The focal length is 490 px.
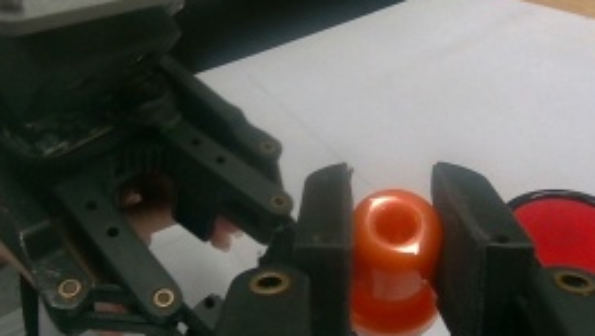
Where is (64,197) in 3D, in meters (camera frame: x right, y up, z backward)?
(-0.063, -0.008, -0.141)

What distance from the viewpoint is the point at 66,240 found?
0.449 feet

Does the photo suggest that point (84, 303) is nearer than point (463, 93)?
Yes

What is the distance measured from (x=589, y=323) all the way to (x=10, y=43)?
0.131 m

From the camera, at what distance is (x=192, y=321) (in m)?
0.131

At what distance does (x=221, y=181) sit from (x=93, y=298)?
5.0cm

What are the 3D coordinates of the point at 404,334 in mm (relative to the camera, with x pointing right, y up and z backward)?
(20, -32, -91)

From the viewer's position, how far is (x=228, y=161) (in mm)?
162

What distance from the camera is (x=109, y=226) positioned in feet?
0.453

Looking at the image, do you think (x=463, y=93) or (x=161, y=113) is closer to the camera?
(x=161, y=113)

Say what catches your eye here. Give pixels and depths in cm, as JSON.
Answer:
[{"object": "orange stamp", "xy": [391, 260], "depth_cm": 8.8}]

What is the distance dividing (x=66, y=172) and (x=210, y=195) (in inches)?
1.70

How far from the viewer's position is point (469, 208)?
0.265 feet

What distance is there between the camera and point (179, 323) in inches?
5.61

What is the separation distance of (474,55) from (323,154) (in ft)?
0.601

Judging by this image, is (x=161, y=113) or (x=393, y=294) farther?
(x=161, y=113)

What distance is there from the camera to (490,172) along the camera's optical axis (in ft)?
0.950

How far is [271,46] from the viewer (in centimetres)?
60.1
